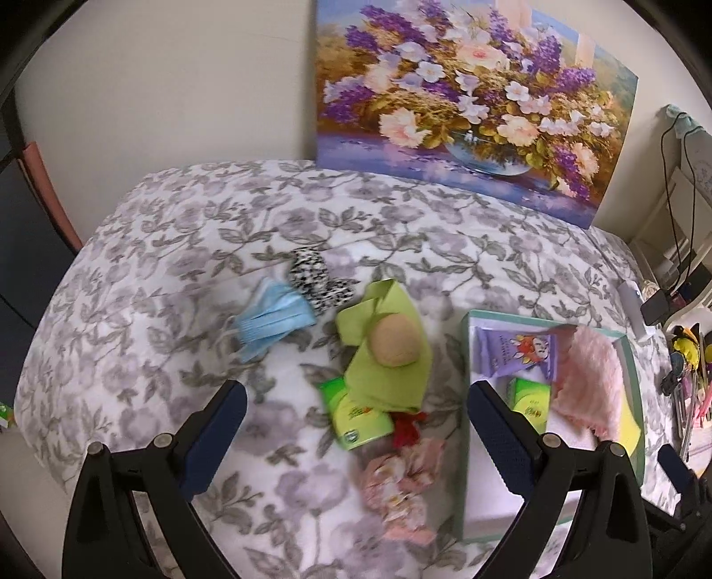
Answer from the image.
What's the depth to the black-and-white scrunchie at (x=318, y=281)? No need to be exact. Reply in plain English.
The distance between the lens and the black-and-white scrunchie at (x=318, y=281) is 262 millimetres.
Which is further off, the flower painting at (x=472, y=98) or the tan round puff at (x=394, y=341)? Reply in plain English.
Of the flower painting at (x=472, y=98) and the tan round puff at (x=394, y=341), the one with the larger depth is the flower painting.
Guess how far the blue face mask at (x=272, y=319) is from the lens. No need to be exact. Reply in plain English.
The depth at the blue face mask at (x=272, y=319) is 263 millimetres.
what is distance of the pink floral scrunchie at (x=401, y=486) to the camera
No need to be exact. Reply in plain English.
In camera coordinates, the pink floral scrunchie at (x=401, y=486) has a depth of 184 millimetres.
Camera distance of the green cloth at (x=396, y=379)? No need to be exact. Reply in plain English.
Looking through the camera, the green cloth at (x=396, y=379) is about 242 millimetres away.
